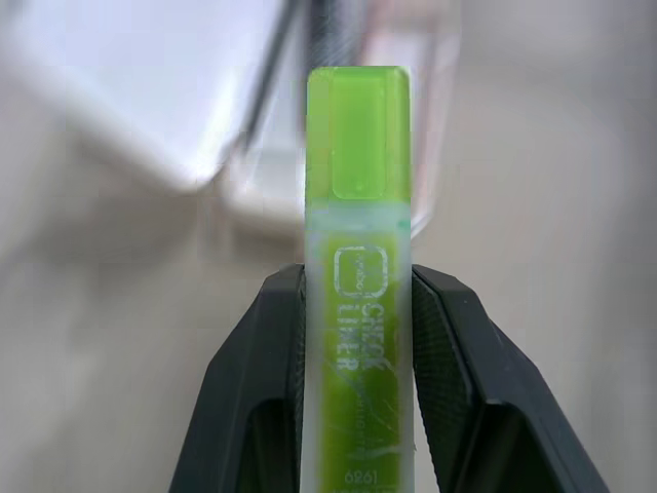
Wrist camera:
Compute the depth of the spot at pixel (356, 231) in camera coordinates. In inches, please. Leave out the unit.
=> 3.4
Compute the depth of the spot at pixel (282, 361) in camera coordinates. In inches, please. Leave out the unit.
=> 2.5
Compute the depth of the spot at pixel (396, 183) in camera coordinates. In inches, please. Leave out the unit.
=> 3.5
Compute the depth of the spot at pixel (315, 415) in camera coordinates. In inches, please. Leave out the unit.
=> 3.3
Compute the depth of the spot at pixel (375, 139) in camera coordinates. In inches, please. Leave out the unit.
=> 3.6
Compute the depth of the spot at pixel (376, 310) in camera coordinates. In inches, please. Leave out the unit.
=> 3.3
